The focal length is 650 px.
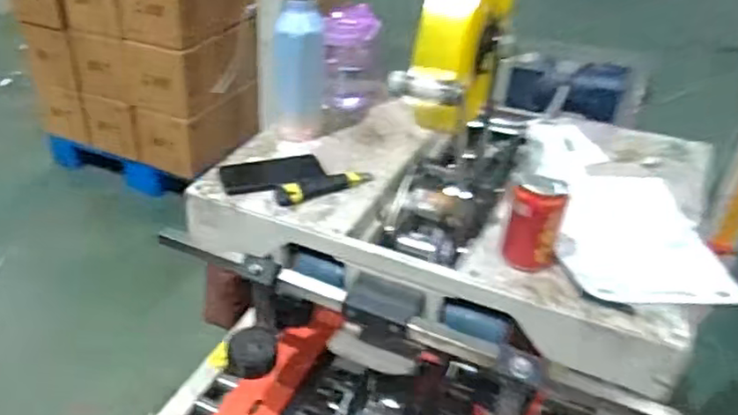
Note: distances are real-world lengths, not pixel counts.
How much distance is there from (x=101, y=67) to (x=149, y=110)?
27.5 centimetres

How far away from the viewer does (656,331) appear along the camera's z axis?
2.654 ft

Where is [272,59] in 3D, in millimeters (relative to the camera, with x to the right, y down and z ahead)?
(-168, -250, 1104)

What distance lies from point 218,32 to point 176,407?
1.447m

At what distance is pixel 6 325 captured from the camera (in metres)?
2.013

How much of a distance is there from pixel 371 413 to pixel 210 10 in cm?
151.2

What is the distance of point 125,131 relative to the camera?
2.385 m

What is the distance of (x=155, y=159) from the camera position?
7.922 ft

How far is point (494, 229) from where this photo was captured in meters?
0.914

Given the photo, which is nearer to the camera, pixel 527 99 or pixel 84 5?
pixel 527 99

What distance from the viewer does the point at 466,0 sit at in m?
0.738

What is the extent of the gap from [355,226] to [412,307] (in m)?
0.142

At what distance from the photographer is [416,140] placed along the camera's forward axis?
3.730 feet

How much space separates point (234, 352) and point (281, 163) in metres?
0.318

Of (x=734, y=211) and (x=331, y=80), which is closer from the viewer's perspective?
(x=734, y=211)

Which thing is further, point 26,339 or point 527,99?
point 26,339

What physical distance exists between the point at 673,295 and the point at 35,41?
2.411 meters

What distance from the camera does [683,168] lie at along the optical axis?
108.3 cm

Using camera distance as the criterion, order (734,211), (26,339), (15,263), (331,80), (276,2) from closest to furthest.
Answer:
(734,211)
(276,2)
(331,80)
(26,339)
(15,263)

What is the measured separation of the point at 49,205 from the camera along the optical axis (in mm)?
2437

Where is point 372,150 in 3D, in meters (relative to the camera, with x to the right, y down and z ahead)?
(-0.001, -0.094, 1.104)

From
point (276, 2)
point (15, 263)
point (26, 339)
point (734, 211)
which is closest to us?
point (734, 211)

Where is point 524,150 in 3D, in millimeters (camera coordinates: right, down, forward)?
(257, -95, 1187)
